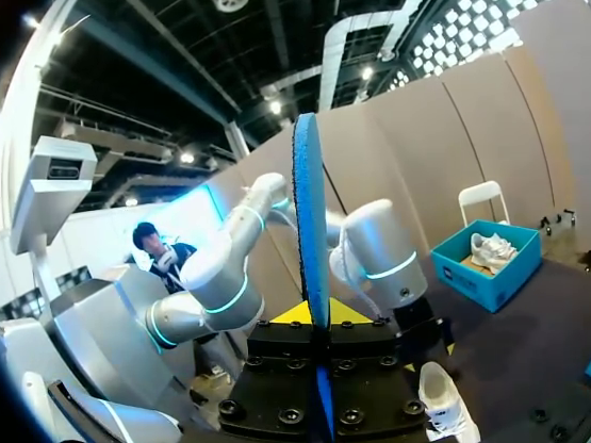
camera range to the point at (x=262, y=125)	5.35m
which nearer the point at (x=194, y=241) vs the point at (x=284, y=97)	the point at (x=194, y=241)
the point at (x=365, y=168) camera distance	1.80m
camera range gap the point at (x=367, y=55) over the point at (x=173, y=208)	2.46m
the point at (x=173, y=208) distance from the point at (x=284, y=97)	4.48m
